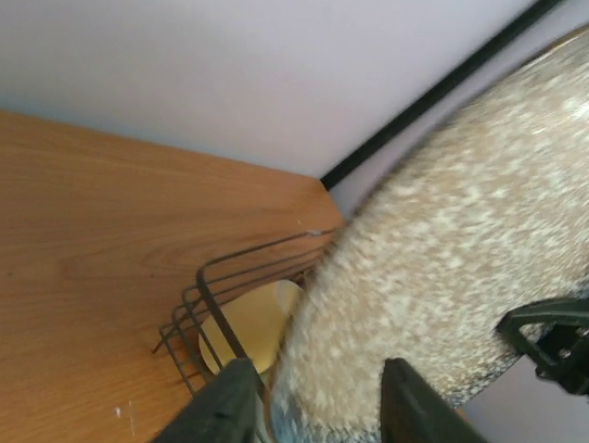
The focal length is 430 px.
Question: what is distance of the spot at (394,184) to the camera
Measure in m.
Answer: 0.141 metres or so.

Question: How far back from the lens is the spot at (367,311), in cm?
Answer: The camera is 17.9 centimetres from the spot at (367,311).

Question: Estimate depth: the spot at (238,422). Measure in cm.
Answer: Roughly 7.9 centimetres from the viewpoint.

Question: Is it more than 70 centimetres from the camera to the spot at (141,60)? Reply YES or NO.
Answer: NO

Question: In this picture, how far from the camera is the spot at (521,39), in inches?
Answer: Roughly 33.8 inches.

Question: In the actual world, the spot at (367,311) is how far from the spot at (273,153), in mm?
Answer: I'd say 685 millimetres.

